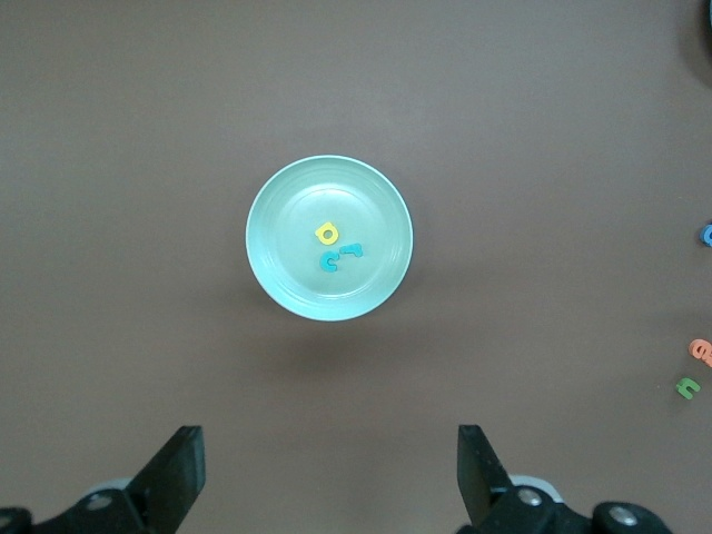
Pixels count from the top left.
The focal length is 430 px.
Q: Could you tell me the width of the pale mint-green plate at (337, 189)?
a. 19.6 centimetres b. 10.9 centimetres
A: a.
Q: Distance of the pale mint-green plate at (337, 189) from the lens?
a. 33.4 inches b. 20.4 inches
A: b.
